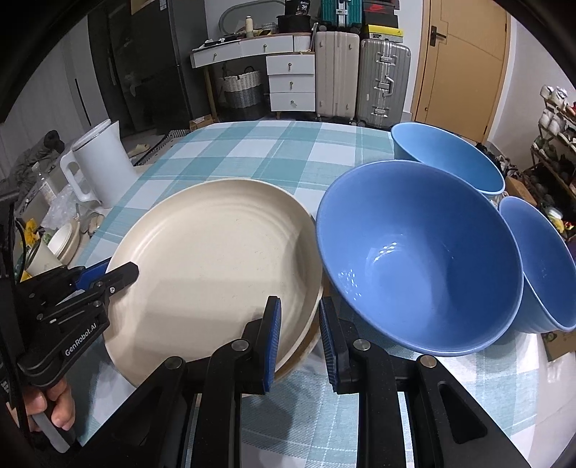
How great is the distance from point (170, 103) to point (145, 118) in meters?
0.485

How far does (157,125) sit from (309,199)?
2.467 m

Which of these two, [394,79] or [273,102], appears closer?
[394,79]

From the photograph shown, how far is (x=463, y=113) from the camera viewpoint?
4.937ft

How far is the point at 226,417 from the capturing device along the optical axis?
0.143ft

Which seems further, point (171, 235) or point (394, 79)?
point (394, 79)

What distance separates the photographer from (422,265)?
21.3 centimetres

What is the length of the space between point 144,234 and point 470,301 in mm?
326

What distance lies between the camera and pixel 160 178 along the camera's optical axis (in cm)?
38.3

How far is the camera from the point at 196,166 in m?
0.393

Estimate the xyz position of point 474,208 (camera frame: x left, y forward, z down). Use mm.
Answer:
(-179, 168, -40)

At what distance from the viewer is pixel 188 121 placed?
5.518ft

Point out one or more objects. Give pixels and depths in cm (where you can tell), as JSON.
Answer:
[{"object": "cream plate", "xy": [216, 259], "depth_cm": 18.7}, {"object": "white kettle", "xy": [101, 162]}]

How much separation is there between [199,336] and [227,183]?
138 mm

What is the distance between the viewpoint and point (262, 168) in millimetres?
361

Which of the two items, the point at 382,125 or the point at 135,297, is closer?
the point at 135,297

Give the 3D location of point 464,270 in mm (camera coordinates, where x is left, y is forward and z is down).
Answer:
(-172, 181, 23)

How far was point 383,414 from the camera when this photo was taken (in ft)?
0.143
